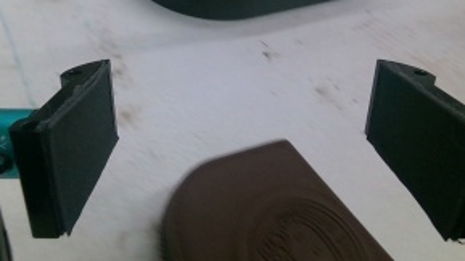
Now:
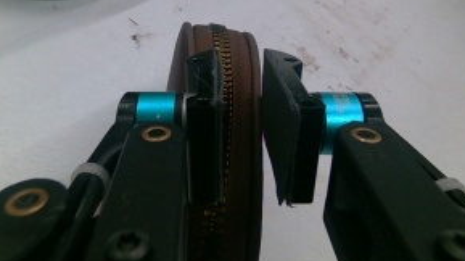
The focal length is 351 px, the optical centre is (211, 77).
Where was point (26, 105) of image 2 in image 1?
[187, 81]
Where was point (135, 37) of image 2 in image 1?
[267, 54]
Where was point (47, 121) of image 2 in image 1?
[203, 94]
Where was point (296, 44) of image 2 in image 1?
hidden
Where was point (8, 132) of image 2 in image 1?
[175, 96]
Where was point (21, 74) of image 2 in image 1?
[183, 61]
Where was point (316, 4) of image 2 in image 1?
[412, 58]
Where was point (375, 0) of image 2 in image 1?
out of view
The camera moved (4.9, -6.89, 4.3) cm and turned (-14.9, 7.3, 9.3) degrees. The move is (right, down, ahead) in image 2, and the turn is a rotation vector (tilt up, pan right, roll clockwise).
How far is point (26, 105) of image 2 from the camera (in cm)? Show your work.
Same point in image 1: (187, 81)
Lens distortion: small
With the camera's turn undone = (187, 81) rotated by (14.9, -7.3, -9.3) degrees = (133, -5)
Disparity in y = -5 - 105 = -110 px
Pixels from centre = -5 - 77 = -82 px
Depth = (focal length × move down - pixels from centre × move ahead) / disparity = (351 × (-6.89) - (-82) × 4.3) / (-110) = (-2418.39 - (-352.6)) / (-110) = -2065.79 / (-110) = 18.8 cm
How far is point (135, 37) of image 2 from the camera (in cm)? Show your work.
Same point in image 1: (267, 54)
Lens distortion: small
With the camera's turn undone = (267, 54) rotated by (14.9, -7.3, -9.3) degrees = (211, -46)
Disparity in y = -46 - 37 = -83 px
Pixels from centre = -46 - 77 = -123 px
Depth = (focal length × move down - pixels from centre × move ahead) / disparity = (351 × (-6.89) - (-123) × 4.3) / (-83) = (-2418.39 - (-528.9)) / (-83) = -1889.49 / (-83) = 22.8 cm
